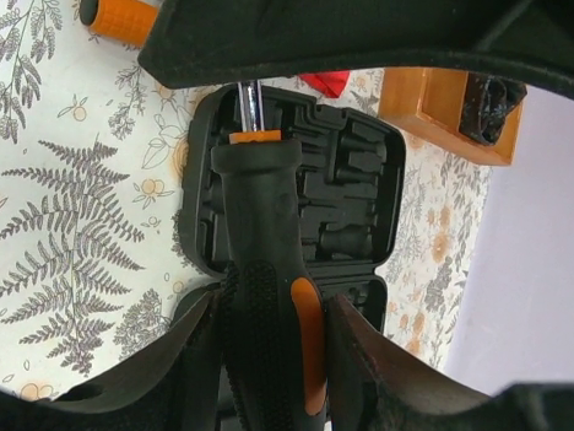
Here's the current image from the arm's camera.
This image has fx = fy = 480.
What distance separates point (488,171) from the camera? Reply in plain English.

The distance between the lens and point (488,171) is 73.4 centimetres.

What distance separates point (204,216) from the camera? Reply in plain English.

The distance between the lens and point (204,216) is 36.5 centimetres.

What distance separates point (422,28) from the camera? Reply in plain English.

The distance between the lens and point (422,28) is 10.5 centimetres.

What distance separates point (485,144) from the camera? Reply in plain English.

The distance between the lens and point (485,144) is 57.3 centimetres.

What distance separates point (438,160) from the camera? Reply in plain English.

The distance between the lens and point (438,160) is 62.3 centimetres.

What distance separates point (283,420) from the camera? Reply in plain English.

The distance between the lens and point (283,420) is 13.2 centimetres.

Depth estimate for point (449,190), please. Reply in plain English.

The camera is separated from point (449,190) by 65.2 centimetres.

